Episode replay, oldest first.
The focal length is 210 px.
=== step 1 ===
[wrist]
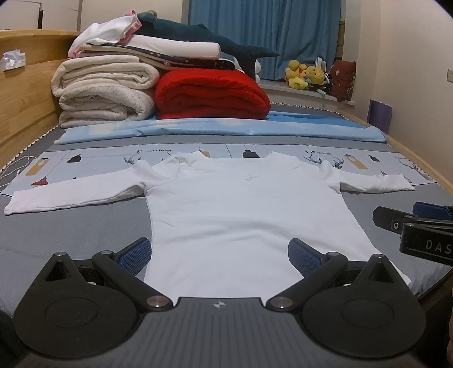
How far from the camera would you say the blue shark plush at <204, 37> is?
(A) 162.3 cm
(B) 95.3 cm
(B)
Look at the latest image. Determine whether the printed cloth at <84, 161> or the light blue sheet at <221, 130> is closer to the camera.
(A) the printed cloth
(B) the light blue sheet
(A)
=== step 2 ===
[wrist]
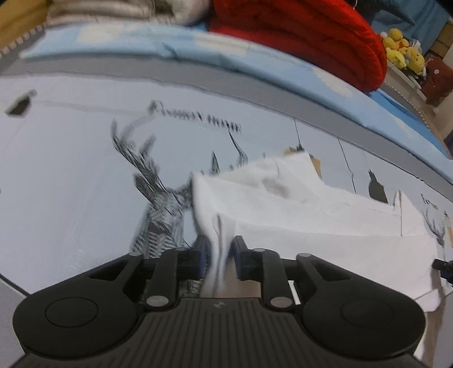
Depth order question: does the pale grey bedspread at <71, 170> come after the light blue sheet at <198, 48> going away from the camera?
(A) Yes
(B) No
(B)
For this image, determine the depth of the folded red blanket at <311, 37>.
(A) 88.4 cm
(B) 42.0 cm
(B)
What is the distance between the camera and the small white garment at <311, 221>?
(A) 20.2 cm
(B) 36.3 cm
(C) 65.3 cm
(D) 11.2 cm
(A)
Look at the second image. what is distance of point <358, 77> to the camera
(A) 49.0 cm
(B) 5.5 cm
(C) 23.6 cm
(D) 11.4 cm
(A)
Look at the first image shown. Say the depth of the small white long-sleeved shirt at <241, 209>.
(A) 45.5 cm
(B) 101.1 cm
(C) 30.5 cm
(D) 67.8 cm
(A)
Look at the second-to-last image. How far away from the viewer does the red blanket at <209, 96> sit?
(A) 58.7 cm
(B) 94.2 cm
(B)
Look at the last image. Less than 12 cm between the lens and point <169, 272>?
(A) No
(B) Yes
(B)
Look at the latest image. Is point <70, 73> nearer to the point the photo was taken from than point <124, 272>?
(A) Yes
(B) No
(B)
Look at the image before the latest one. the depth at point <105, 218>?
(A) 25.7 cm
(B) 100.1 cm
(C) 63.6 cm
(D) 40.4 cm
(D)
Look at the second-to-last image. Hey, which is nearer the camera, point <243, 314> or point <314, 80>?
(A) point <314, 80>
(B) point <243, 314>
(B)
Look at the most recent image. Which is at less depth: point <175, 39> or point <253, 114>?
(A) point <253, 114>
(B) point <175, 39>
(A)
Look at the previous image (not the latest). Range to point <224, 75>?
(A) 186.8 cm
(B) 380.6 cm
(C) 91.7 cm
(C)
